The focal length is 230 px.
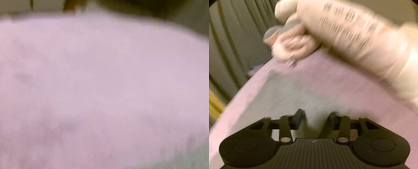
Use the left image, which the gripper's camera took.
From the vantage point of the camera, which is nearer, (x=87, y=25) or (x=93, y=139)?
(x=93, y=139)

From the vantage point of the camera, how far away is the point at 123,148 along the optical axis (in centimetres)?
26.3

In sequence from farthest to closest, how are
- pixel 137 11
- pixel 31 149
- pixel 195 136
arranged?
pixel 137 11, pixel 195 136, pixel 31 149

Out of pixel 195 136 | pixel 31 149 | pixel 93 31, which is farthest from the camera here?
pixel 93 31

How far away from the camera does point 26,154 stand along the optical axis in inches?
8.98

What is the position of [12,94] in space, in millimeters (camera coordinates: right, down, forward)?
(-116, 10, 280)

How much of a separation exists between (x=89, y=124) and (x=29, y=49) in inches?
6.46

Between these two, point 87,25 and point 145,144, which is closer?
point 145,144

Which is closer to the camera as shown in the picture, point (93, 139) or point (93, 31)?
point (93, 139)

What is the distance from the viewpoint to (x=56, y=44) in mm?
374

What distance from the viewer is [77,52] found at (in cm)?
37.1

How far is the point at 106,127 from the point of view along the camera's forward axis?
27.9 cm

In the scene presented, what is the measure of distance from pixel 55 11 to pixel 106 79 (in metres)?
1.163

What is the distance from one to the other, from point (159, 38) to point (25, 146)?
367mm

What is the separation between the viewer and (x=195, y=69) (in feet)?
1.453

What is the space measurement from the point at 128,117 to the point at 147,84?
0.083 metres

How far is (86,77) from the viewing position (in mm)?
333

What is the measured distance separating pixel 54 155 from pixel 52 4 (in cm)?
126.1

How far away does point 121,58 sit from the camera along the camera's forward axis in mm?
390

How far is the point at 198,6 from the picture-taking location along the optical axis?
130.2 centimetres

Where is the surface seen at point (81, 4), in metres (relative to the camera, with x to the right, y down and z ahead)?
(-0.157, -0.533, 1.468)

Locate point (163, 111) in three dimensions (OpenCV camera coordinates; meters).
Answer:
(0.084, 0.038, 0.325)

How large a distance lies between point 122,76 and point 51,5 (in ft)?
3.735
